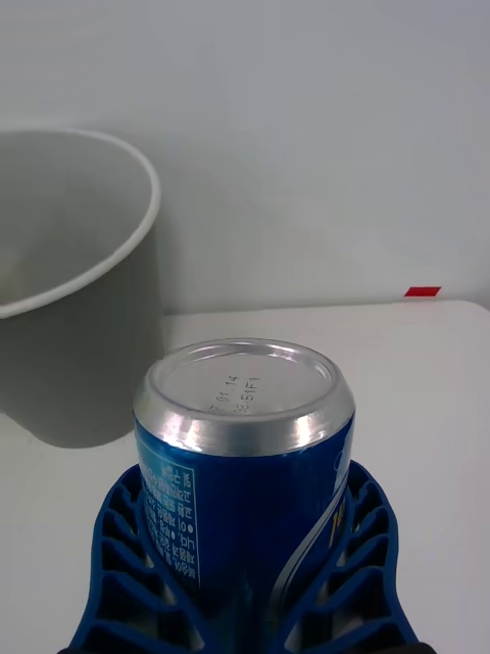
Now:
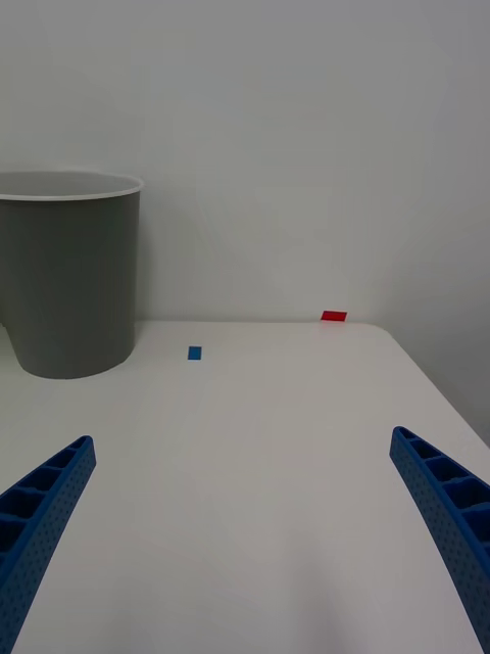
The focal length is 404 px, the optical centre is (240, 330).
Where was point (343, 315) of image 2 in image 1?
[435, 290]
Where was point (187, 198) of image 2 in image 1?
[225, 163]
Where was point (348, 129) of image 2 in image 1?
out of view
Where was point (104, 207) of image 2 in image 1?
[102, 290]
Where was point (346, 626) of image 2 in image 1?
out of view
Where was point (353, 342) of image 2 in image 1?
[451, 340]
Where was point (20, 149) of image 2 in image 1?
out of view
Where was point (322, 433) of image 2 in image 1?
[428, 537]
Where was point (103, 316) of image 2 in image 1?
[126, 392]
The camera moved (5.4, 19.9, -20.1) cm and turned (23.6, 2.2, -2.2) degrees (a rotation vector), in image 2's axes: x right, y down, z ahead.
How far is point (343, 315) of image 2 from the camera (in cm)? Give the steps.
In image 1: (435, 290)
Lens distortion: small
Without the rotation = (435, 290) rotated by (-23.6, -2.2, 2.2) degrees = (423, 468)
Disparity in y = 468 − 315 = 153 px
Pixels from centre = 468 − 330 = 138 px
Depth = (focal length × move down − pixels from centre × move ahead) ÷ disparity = (404 × 19.9 − 138 × (-20.1)) ÷ 153 = (8039.6 − (-2773.8)) ÷ 153 = 10813.4 ÷ 153 = 70.7 cm
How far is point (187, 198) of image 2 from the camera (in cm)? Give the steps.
In image 1: (225, 163)
Lens distortion: small
Without the rotation = (225, 163) rotated by (-23.6, -2.2, 2.2) degrees = (214, 337)
Disparity in y = 337 − 198 = 139 px
Pixels from centre = 337 − 330 = 7 px
Depth = (focal length × move down − pixels from centre × move ahead) ÷ disparity = (404 × 19.9 − 7 × (-20.1)) ÷ 139 = (8039.6 − (-140.7)) ÷ 139 = 8180.3 ÷ 139 = 58.9 cm
